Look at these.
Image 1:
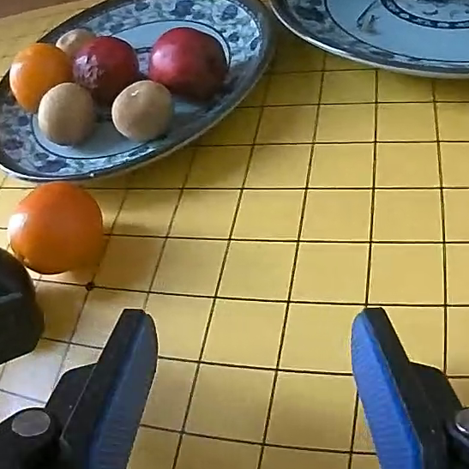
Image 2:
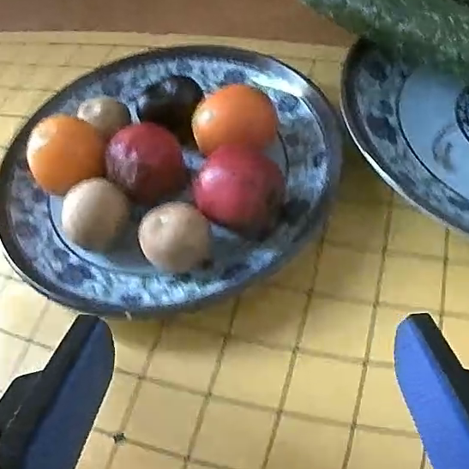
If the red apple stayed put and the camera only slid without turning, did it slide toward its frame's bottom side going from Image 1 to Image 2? no
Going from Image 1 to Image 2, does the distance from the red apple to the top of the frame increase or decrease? increase
